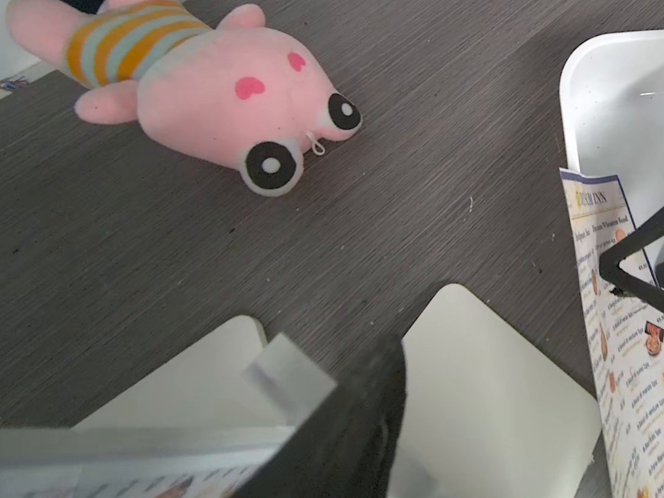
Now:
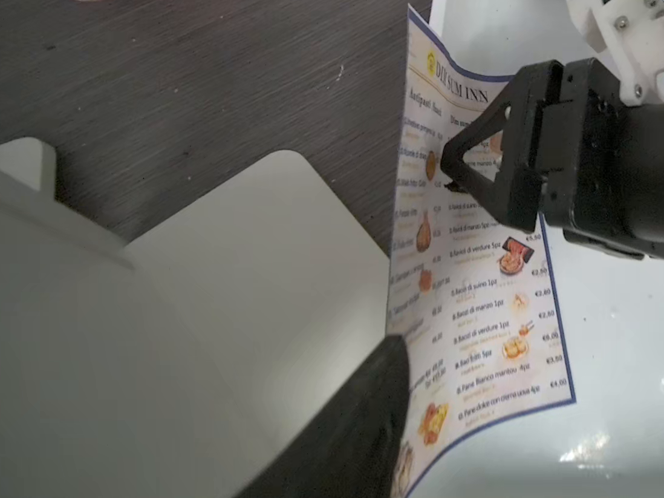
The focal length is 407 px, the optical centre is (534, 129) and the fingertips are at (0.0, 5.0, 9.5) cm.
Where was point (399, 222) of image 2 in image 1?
[591, 345]
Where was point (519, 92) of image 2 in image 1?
out of view
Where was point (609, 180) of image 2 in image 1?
out of view
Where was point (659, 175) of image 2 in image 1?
out of view
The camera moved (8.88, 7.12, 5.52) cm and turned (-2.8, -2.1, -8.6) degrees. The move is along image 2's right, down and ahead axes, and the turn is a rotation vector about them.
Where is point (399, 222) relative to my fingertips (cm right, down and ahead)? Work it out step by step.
In image 1: (591, 345)
Lens distortion: small
With the camera's turn undone = (591, 345) rotated by (2.8, 2.1, 8.6) degrees = (574, 328)
Parallax in x = 574 - 399 = 175 px
Pixels from centre = 574 - 534 = 40 px
Depth = (focal length * move right - pixels from centre * move ahead) / parallax = (407 * 8.88 - 40 * 5.52) / 175 = (3614.16 - 220.8) / 175 = 3393.36 / 175 = 19.4 cm
Right of the camera ≈ -6.5 cm
Down from the camera ≈ 4.2 cm
Offset = (right, down, depth) - fingertips = (-6.5, 4.2, 19.4) - (0.0, 5.0, 9.5) = (-6.5, -0.8, 9.9) cm
Between the fingers? no
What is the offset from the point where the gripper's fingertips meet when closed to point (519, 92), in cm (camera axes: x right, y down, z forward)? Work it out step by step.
In image 1: out of view, so can't triangulate
Depth ≈ 17.5 cm
Right of the camera = (x - centre x) * depth / focal length = (519 - 534) * 17.5 / 407 = -0.6 cm
Down from the camera = (y - centre y) * depth / focal length = (92 - 129) * 17.5 / 407 = -1.6 cm
Offset = (right, down, depth) - fingertips = (-0.6, -1.6, 17.5) - (0.0, 5.0, 9.5) = (-0.6, -6.6, 8.0) cm
Between the fingers? no
